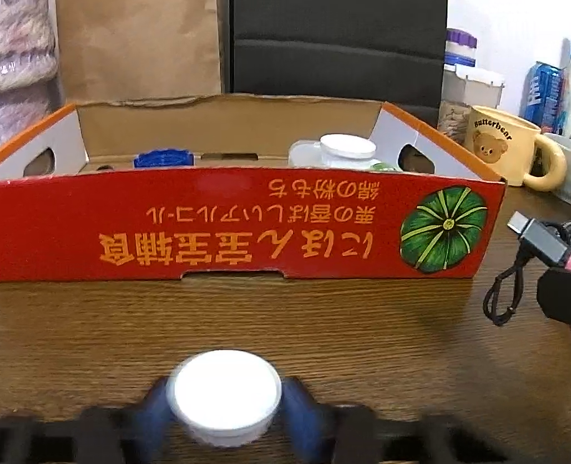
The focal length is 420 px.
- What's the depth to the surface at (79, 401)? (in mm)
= 152
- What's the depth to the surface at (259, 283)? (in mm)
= 240
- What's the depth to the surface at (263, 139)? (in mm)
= 432
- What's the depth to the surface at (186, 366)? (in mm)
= 145
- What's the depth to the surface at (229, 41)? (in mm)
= 480
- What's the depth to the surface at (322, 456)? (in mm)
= 92
